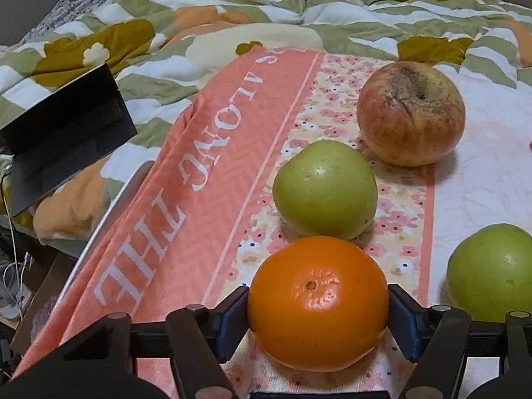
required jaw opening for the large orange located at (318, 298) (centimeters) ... 5.6
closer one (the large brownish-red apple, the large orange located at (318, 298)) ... large orange
